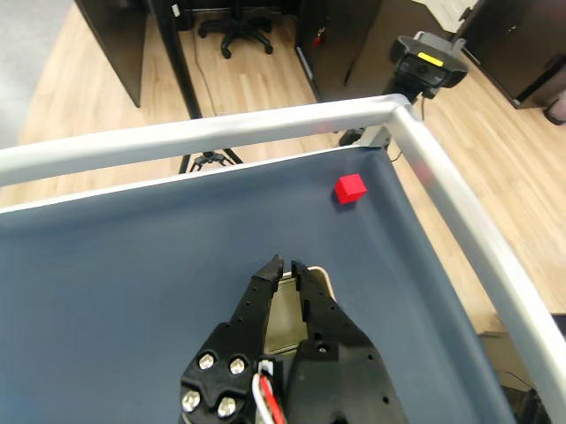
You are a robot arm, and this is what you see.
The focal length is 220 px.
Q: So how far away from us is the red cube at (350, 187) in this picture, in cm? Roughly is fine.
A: Roughly 25 centimetres from the viewpoint.
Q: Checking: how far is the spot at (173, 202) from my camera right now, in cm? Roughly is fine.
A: Estimated at 25 centimetres.
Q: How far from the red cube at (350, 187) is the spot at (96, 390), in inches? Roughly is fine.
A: That's roughly 12 inches.
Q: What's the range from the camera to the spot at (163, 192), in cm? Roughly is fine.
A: About 26 centimetres.
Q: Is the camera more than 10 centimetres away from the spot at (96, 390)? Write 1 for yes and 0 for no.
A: 1
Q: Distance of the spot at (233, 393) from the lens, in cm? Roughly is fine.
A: The depth is 7 centimetres.
